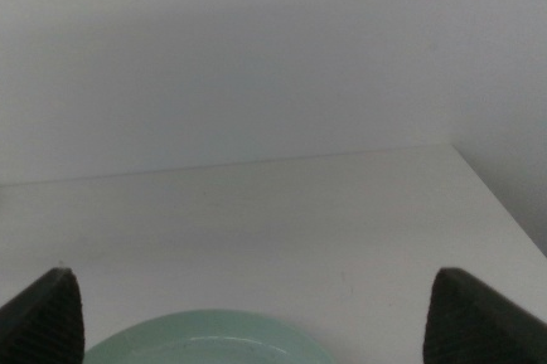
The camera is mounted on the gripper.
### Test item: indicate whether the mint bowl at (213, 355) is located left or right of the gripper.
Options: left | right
left

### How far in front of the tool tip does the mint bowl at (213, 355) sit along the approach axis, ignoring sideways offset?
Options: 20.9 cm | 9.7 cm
20.9 cm

